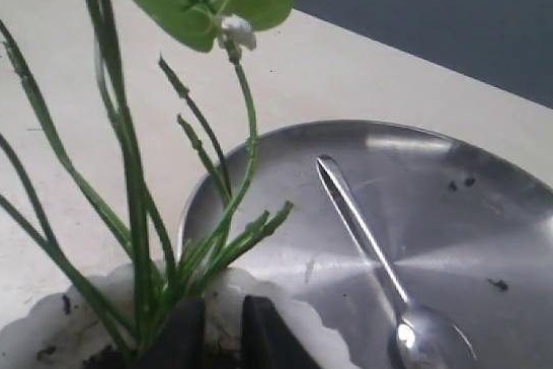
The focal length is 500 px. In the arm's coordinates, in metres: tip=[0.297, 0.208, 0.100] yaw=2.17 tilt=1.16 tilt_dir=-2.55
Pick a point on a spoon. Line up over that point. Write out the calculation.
Spoon: at (432, 348)
Where the gripper would land: below the picture
Gap right in the picture ≈ 0.109 m
Gap up in the picture ≈ 0.065 m
Picture right, in the arm's axes = (cos(yaw), sin(yaw)) = (cos(2.17), sin(2.17)) = (-0.564, 0.826)
Picture up, in the arm's axes = (-sin(yaw), cos(yaw)) = (-0.826, -0.564)
Move = gap right * picture right + gap up * picture up = 0.109 * (-0.564, 0.826) + 0.065 * (-0.826, -0.564) = (-0.115, 0.053) m
Target = tip + move = (0.297, 0.208) + (-0.115, 0.053) = (0.182, 0.261) m
Length of the move = sqrt((-0.115)^2 + 0.053^2) = 0.127 m
Lined up to begin with (within 0.02 m)? 0.127 >= 0.02, so no
